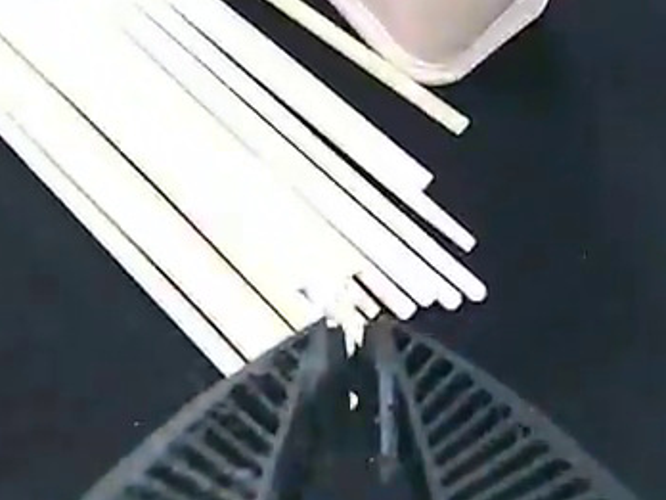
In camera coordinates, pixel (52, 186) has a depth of 8 inches.
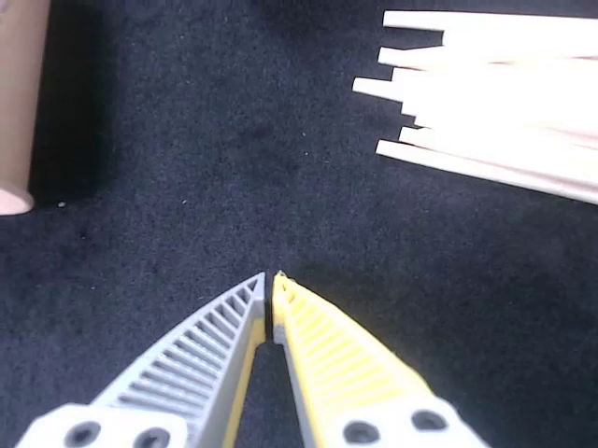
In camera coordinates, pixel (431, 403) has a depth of 3 inches.
